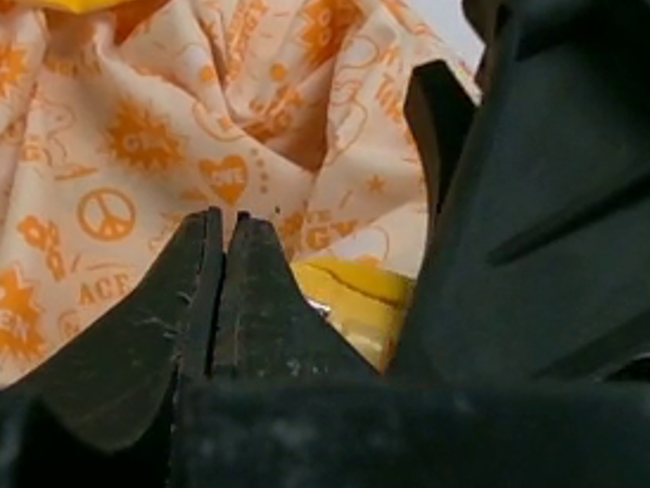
Please tell me the depth of the spot at pixel x=534, y=278 as seen from the camera. approx. 16.3 centimeters
Need the farther of the spot at pixel x=442, y=138 and the spot at pixel x=110, y=157 from the camera. the spot at pixel x=110, y=157
Tell me the distance from the viewpoint to the spot at pixel x=357, y=10. approx. 44.1 centimeters
